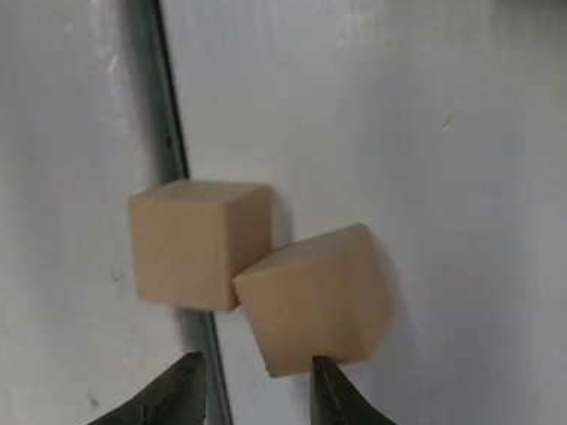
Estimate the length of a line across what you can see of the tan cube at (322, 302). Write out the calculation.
Physical span ≈ 3.9 cm
Opposite edges: (251, 324), (385, 284)
Span in pixels = sqrt((385 - 251)^2 + (324 - 284)^2) = 140 px
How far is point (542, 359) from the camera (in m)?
0.16
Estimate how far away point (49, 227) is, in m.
0.20
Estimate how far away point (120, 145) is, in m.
0.18
